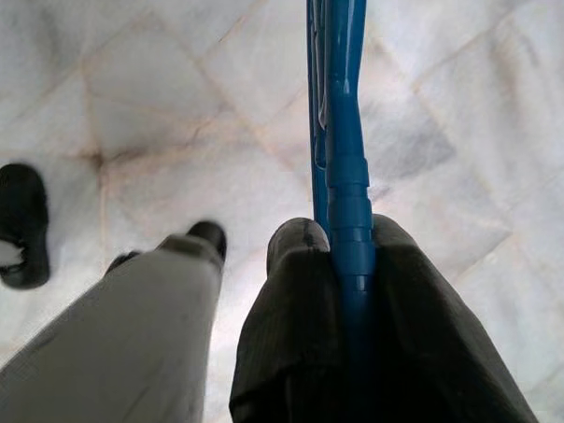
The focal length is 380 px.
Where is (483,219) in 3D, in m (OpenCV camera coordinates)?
(0.344, 0.015, 0.650)

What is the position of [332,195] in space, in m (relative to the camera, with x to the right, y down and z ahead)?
(0.010, -0.003, 0.075)

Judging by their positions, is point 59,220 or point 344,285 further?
point 59,220

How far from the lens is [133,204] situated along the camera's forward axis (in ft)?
1.901

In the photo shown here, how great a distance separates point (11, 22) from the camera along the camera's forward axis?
538 millimetres

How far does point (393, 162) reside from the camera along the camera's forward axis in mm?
618

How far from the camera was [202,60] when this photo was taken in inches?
22.50

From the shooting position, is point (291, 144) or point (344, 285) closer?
point (344, 285)

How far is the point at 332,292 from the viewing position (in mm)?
63

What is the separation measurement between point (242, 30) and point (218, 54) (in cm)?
5.2

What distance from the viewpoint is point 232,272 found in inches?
23.89

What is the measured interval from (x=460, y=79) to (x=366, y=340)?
2.190 ft

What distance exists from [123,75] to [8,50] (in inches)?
6.34

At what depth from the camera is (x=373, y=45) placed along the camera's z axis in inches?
23.48

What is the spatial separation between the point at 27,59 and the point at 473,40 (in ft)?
2.259

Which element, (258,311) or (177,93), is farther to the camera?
(177,93)

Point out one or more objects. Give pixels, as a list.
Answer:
- blue plastic hanger [338,105]

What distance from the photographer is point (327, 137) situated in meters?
0.081
